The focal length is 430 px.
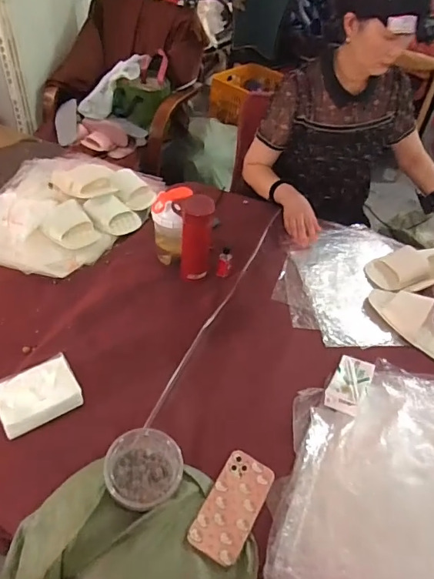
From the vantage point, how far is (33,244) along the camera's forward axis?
101.1 centimetres

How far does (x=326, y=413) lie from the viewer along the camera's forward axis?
2.631 ft

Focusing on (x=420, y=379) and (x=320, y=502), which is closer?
(x=320, y=502)

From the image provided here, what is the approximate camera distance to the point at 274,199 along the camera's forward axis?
1165 mm

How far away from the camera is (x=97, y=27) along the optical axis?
67.97 inches

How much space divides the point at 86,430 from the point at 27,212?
0.573 meters

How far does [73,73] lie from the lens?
1.727m

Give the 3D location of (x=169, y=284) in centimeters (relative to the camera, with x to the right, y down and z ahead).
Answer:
(-11.0, -1.2, 99.6)

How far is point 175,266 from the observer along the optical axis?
1029mm

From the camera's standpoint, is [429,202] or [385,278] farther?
[429,202]

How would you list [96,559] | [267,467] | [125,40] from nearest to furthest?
[96,559] → [267,467] → [125,40]

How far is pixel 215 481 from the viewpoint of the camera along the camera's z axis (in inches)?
27.23

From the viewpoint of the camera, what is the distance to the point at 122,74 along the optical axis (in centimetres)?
167.2

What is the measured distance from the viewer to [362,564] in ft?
1.983

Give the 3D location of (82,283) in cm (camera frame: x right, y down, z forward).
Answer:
(-30.2, -1.3, 96.5)

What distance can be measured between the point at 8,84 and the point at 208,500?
170.5 cm

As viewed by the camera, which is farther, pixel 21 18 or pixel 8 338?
pixel 21 18

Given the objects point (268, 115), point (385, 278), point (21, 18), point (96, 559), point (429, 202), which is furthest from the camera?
point (21, 18)

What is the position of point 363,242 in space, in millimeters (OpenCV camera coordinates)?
(384, -124, 1124)

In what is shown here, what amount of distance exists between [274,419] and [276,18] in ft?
7.248

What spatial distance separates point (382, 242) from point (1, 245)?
37.36 inches

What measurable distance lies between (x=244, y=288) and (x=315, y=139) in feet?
1.497

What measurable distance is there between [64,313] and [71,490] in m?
0.381
